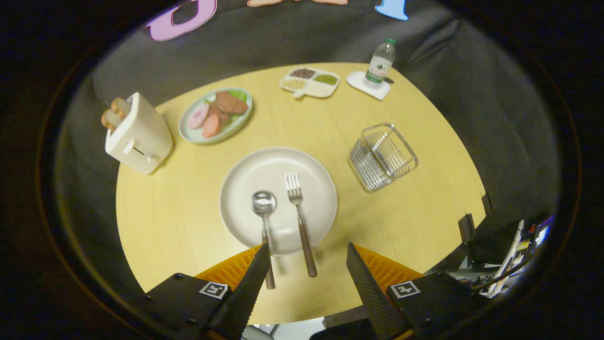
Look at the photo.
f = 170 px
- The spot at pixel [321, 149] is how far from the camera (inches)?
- 14.3 in
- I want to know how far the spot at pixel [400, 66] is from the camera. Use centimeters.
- 61.2 cm
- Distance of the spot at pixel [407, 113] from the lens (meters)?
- 0.434 m
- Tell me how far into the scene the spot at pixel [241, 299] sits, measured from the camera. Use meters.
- 0.064 m
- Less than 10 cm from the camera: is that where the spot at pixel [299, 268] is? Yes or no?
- No
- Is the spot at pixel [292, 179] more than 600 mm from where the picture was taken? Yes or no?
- No
